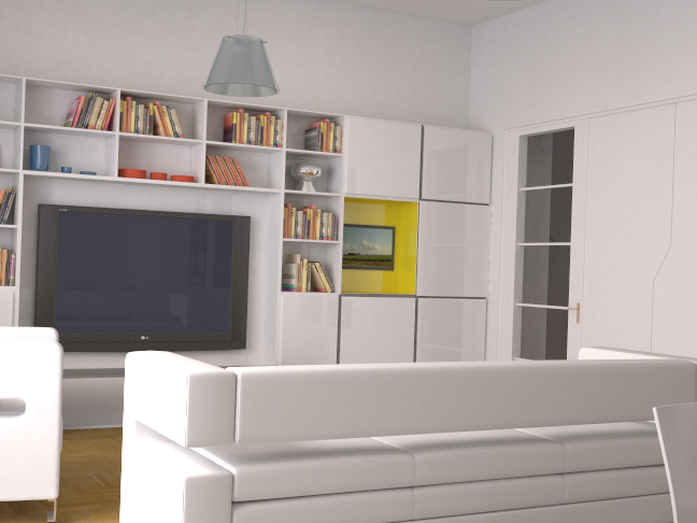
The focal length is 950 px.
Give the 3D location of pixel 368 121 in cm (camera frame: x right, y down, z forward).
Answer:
(16, -116, 792)

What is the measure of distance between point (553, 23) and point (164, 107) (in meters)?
3.25

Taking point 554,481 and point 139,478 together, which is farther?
point 554,481

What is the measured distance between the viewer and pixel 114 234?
23.5ft

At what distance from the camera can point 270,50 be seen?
792 centimetres

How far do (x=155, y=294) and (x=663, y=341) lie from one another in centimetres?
375

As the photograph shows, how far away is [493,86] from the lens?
8.56 metres

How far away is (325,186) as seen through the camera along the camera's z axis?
8.07m

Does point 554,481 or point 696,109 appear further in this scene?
point 696,109

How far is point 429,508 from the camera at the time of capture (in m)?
3.71

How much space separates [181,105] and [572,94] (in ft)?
10.2

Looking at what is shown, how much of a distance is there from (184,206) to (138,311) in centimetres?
91

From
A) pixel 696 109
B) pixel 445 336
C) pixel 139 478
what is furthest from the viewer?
pixel 445 336

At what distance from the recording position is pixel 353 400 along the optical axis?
3.54 m

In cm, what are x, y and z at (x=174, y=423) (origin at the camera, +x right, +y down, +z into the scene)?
(-61, 57, 333)

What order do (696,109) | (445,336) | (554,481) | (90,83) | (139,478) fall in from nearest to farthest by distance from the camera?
(139,478)
(554,481)
(696,109)
(90,83)
(445,336)

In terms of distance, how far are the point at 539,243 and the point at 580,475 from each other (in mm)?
4072

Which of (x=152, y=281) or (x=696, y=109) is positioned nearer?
(x=696, y=109)

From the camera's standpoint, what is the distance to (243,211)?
7.73 metres

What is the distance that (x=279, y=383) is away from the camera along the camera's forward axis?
3.40m

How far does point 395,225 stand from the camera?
8.41 m

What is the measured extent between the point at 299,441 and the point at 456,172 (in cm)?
492

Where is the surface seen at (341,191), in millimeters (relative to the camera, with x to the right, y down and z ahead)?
(-58, -579, 7845)
